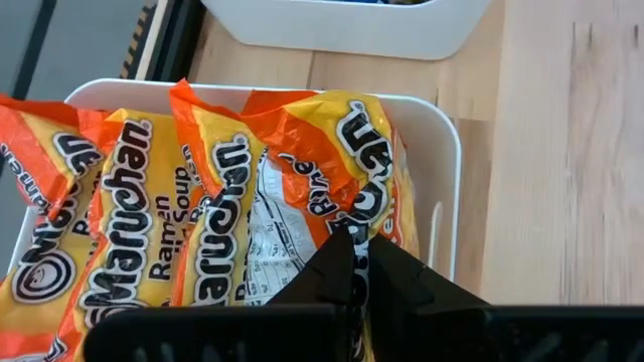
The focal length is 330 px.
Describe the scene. Several orange and yellow packets of ramen noodles sit in a white container on a light wooden surface. A black gripper reaches in from the bottom edge, over one of the packets. Part of another white container is visible at the top.
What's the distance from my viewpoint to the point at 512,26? The depth is 226mm.
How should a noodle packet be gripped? Gently, to avoid crushing the noodles.
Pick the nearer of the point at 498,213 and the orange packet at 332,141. The orange packet at 332,141, by the look of it.
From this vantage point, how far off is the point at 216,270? About 122mm from the camera.
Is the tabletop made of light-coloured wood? Yes, it looks like light wood.
